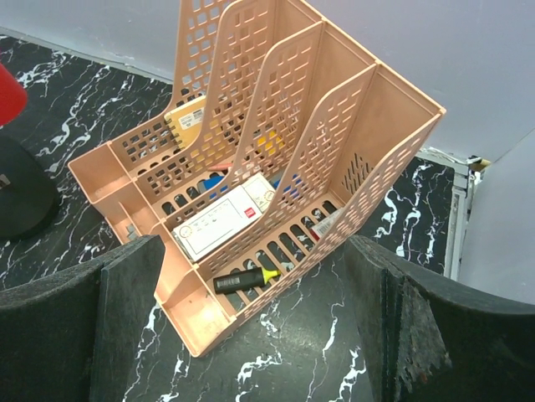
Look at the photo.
Measured along the approach axis, the fingertips are short of the peach file organiser at pixel 302,105 by 31 centimetres.
Relative to the jaws, the side-to-side position of the peach file organiser at pixel 302,105 is 6 centimetres right.
